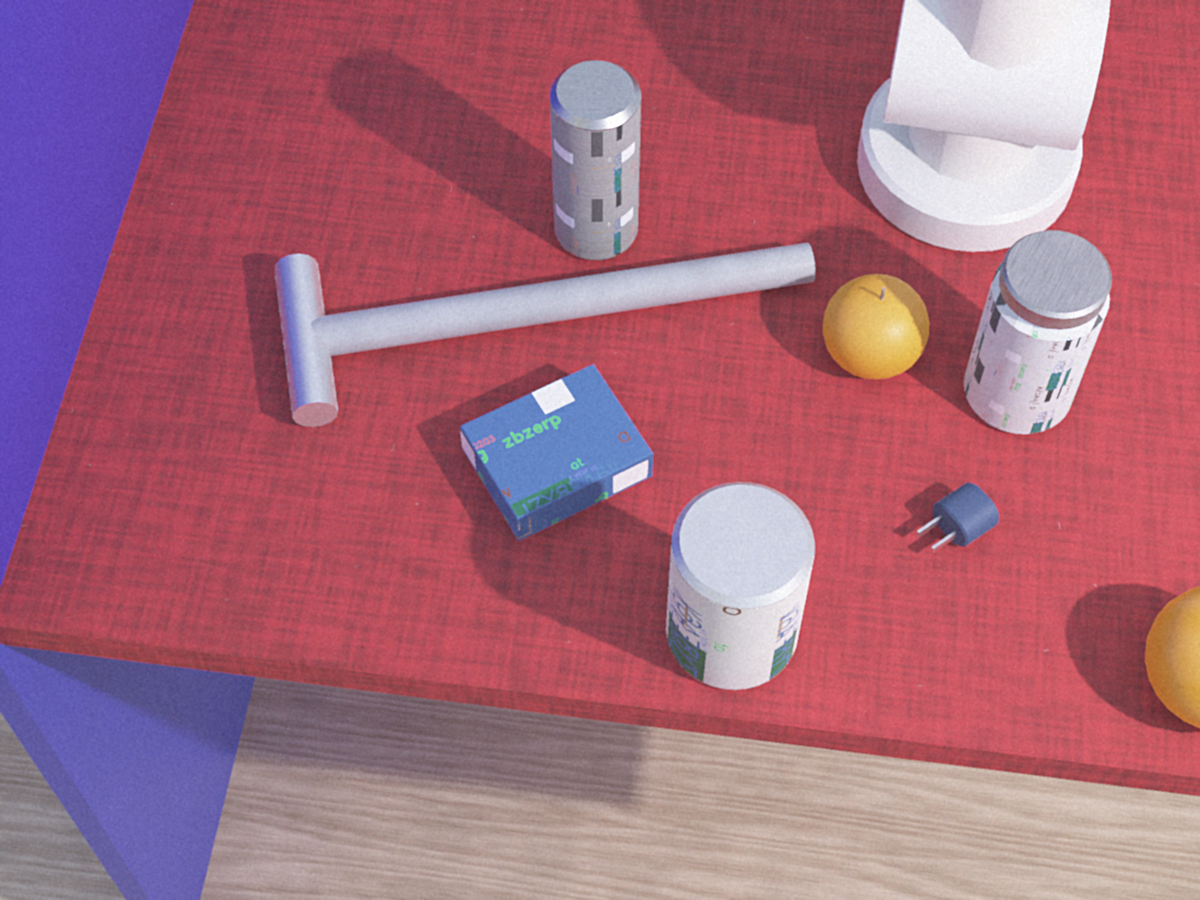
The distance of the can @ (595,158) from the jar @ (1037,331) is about 0.274 m.
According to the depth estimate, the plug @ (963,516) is 1.111 m from the camera.
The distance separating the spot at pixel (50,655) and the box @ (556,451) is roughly 0.352 m.
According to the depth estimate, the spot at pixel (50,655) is 1.213 m from the camera.
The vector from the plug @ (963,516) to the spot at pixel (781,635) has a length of 0.147 m.
